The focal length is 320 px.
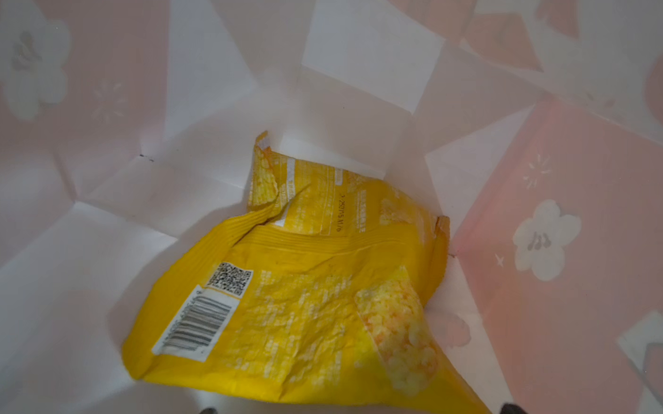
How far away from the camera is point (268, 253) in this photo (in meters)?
0.174

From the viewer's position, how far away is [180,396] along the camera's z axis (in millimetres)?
125

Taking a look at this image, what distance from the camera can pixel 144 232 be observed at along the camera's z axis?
163 millimetres

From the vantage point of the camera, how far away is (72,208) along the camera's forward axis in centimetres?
16.0

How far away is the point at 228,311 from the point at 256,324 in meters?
0.014

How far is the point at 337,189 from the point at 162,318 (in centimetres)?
12.0

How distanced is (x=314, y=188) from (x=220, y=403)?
4.81 inches

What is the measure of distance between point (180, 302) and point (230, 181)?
0.248 ft

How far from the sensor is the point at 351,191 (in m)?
0.215

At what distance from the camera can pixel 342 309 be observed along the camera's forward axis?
159mm

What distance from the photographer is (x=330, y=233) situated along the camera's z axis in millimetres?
193

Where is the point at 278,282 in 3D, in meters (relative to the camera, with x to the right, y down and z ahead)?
(-0.027, 0.037, 0.166)

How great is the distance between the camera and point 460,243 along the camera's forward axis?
233 mm

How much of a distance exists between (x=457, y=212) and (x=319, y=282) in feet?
0.421

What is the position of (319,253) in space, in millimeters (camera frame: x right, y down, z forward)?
(-6, 26, 183)

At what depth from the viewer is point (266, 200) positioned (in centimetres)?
19.3

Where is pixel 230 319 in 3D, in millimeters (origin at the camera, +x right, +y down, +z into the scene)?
(-46, 49, 147)

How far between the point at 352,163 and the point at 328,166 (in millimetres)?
25
